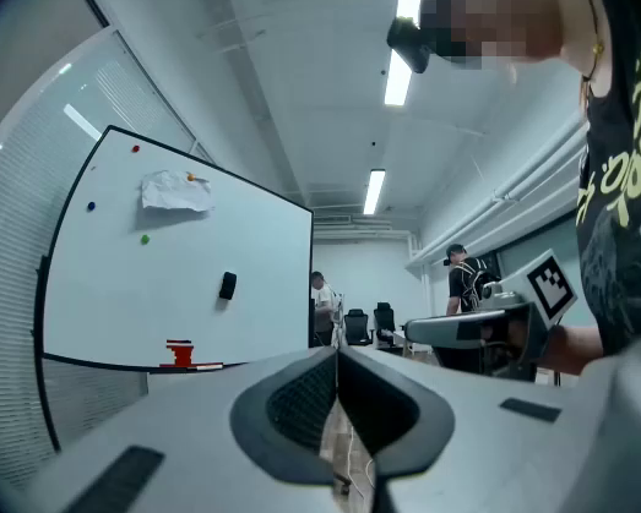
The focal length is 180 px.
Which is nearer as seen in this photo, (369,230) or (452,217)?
(452,217)

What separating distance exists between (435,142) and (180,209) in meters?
3.225

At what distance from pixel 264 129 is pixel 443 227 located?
11.756 ft

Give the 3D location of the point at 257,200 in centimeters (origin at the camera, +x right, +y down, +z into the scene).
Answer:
(-33.4, -29.9, 94.1)

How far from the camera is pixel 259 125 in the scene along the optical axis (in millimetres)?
2445

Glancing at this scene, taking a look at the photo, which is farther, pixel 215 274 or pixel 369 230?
pixel 369 230

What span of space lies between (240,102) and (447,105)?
2.648 m

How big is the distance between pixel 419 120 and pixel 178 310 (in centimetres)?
296.8

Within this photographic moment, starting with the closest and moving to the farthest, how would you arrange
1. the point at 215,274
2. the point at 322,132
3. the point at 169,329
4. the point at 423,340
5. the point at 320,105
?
1. the point at 423,340
2. the point at 169,329
3. the point at 215,274
4. the point at 320,105
5. the point at 322,132

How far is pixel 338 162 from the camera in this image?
119.86 inches

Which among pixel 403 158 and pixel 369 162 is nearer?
pixel 403 158

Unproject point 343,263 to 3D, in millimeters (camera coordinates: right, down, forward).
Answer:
(543, 173, 4285)

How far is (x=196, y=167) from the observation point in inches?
28.62

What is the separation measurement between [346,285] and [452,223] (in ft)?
8.301

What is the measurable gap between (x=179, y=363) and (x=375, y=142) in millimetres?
3281

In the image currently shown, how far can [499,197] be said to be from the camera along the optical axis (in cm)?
133.5

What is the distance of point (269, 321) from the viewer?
0.849 meters

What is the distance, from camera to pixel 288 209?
1080mm

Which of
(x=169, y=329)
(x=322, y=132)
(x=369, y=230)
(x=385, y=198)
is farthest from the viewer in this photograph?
(x=369, y=230)

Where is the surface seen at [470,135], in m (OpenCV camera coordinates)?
(2.209, -1.851, 1.971)

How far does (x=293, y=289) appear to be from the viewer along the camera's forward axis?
0.991 m

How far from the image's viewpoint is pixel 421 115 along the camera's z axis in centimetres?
183.7

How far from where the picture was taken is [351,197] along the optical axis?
3891 mm
